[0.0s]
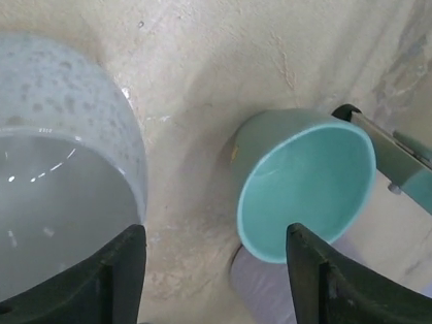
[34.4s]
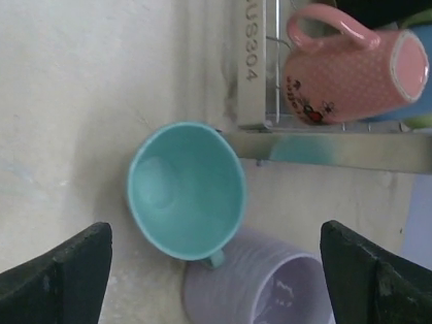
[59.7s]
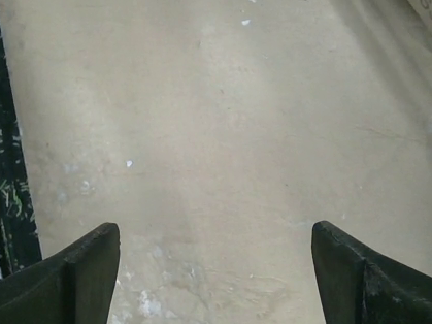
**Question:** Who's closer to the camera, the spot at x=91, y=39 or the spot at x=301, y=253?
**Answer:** The spot at x=301, y=253

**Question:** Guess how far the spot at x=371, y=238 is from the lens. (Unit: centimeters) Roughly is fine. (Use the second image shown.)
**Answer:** Approx. 49 cm

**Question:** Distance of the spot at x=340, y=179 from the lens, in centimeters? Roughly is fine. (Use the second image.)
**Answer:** Approx. 45 cm

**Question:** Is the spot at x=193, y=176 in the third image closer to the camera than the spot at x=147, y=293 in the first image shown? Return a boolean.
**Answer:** False

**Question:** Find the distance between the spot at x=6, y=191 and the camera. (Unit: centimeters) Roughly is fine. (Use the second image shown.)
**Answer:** Approx. 26 cm

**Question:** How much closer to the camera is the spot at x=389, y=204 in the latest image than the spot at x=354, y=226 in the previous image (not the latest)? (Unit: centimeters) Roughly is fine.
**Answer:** 14 cm

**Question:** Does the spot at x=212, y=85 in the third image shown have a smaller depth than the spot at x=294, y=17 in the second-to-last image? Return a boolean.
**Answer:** False

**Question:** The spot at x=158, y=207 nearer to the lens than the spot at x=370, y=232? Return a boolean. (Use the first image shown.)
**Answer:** True

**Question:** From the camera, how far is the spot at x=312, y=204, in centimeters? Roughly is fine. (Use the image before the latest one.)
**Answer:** Approx. 42 cm

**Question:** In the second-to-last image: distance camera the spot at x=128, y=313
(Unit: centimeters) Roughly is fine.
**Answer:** Approx. 31 cm

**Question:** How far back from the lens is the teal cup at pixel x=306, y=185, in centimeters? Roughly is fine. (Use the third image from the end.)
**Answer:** Approx. 26 cm

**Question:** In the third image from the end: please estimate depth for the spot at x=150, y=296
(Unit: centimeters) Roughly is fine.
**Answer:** Approx. 31 cm

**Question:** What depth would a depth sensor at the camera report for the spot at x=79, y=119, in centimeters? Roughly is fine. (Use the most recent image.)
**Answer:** Approx. 38 cm

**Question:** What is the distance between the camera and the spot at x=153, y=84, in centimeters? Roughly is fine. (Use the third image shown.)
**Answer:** Approx. 37 cm

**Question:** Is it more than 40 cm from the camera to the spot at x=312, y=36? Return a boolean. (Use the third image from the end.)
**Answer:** False

